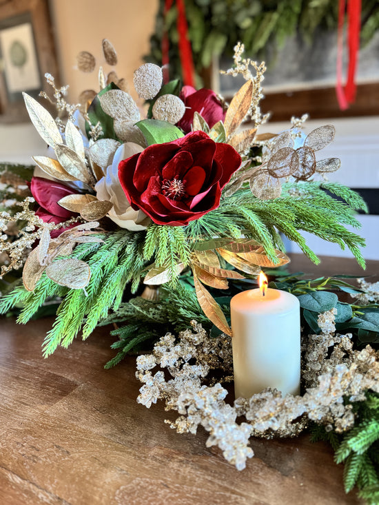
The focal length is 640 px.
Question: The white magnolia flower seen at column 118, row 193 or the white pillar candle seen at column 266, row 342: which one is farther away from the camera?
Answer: That's the white magnolia flower.

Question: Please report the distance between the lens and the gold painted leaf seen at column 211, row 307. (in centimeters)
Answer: About 78cm.

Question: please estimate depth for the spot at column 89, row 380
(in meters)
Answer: Close to 0.81m.

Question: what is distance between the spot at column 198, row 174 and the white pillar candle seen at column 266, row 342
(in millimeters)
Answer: Best guess: 223mm.

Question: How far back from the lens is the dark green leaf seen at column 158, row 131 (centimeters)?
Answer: Maybe 79cm.

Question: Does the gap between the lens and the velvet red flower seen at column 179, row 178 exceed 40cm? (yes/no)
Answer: yes

